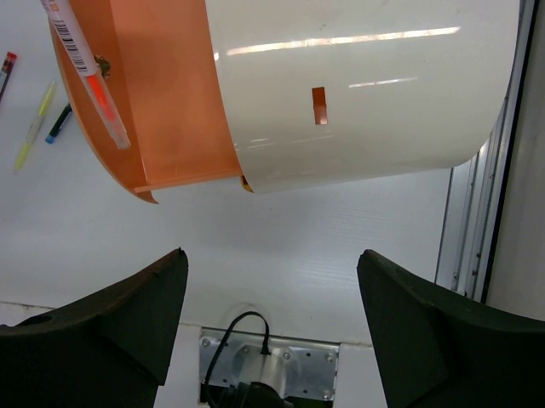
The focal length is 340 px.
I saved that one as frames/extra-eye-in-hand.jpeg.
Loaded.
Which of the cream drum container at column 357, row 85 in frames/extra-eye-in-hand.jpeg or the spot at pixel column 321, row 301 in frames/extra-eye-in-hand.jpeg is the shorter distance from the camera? Closer: the cream drum container at column 357, row 85 in frames/extra-eye-in-hand.jpeg
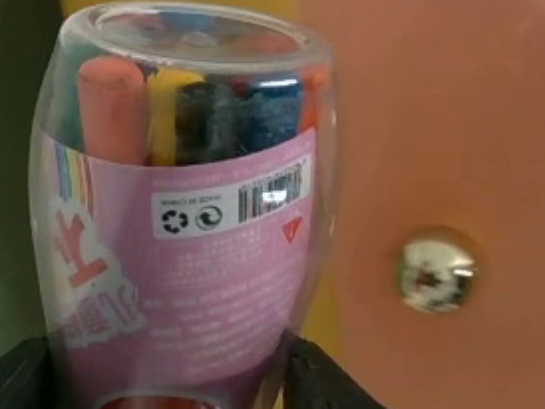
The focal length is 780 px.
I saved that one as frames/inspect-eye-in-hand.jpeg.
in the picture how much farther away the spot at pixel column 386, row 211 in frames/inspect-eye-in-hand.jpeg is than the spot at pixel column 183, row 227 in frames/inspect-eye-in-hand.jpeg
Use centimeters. 9.5 cm behind.
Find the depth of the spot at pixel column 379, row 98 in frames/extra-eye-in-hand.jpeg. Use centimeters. Looks like 19.4 cm.
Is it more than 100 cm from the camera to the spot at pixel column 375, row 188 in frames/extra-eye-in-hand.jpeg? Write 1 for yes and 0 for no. 0
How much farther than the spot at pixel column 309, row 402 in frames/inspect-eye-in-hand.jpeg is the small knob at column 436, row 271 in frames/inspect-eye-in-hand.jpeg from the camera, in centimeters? Depth difference is 8.3 cm.
